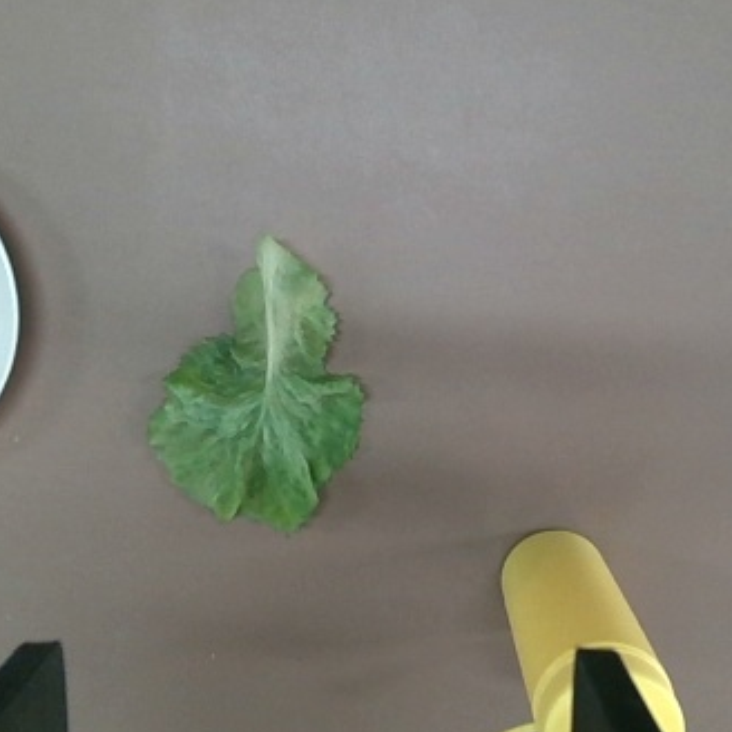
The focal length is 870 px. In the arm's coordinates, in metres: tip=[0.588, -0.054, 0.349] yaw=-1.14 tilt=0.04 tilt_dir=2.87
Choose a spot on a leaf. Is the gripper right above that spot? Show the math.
Leaf: pixel (253, 429)
Going straight down, the gripper lands at: (375, 370)
Gap right in the image ≈ -0.071 m
Gap up in the image ≈ -0.032 m
Image right, in the arm's axes = (cos(yaw), sin(yaw)) = (cos(-1.14), sin(-1.14)) = (0.418, -0.909)
Image up, in the arm's axes = (-sin(yaw), cos(yaw)) = (0.909, 0.418)
Move = gap right × image right + gap up × image up = -0.071 × (0.418, -0.909) + (-0.032) × (0.909, 0.418) = (-0.059, 0.051) m
Goal = tip + move = (0.588, -0.054) + (-0.059, 0.051) = (0.529, -0.003) m
Distance to move = √((-0.059)² + 0.051²) = 0.078 m
Lined up (within 0.02 m)? 0.078 ≥ 0.02, so no
